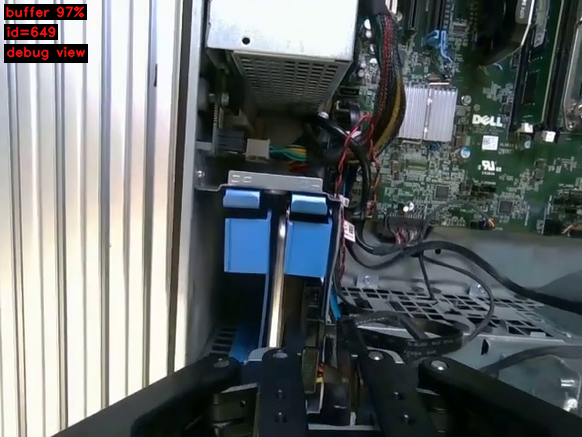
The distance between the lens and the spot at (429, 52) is 291mm.
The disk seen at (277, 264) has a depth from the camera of 179mm.
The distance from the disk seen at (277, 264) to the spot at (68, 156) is 240mm.
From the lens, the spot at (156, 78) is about 308mm away.
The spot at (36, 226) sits 313mm from the camera.
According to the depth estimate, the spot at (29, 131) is 305mm from the camera.
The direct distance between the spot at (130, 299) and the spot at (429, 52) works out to 334mm.
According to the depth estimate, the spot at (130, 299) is 326mm from the camera.
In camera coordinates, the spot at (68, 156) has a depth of 309mm.
